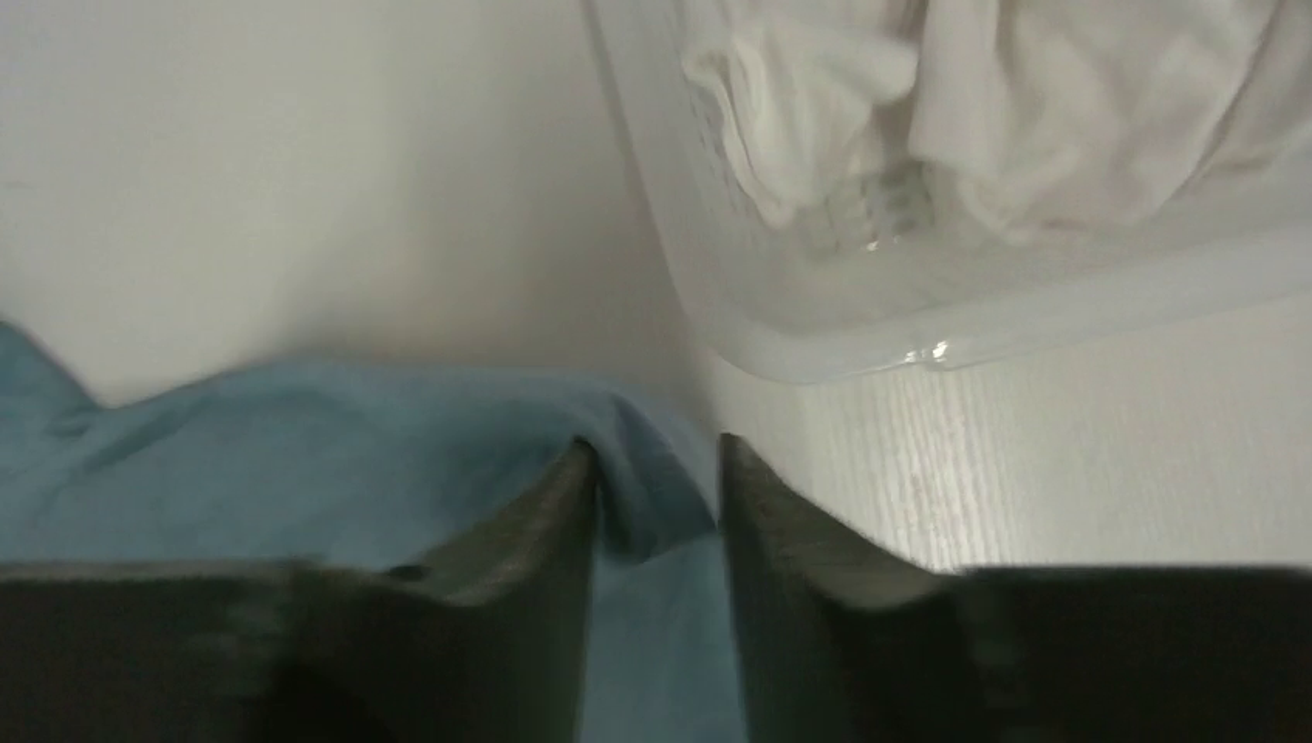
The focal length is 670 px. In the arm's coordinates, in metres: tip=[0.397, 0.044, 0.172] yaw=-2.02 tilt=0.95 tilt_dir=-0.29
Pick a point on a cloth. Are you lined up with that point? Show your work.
Cloth: at (1006, 124)
Spot straight below the gripper: (733, 428)
Offset right in the image ≈ 0.099 m
Offset up in the image ≈ 0.103 m
Image right, in the arm's axes = (cos(yaw), sin(yaw)) = (cos(-2.02), sin(-2.02)) = (-0.434, -0.901)
Image up, in the arm's axes = (-sin(yaw), cos(yaw)) = (0.901, -0.434)
Move = offset right × image right + offset up × image up = 0.099 × (-0.434, -0.901) + 0.103 × (0.901, -0.434) = (0.050, -0.134) m
New position = tip + move = (0.397, 0.044) + (0.050, -0.134) = (0.447, -0.090) m
Length of the move = √(0.050² + (-0.134)²) = 0.143 m
Lined up (within 0.02 m)? 0.143 ≥ 0.02, so no
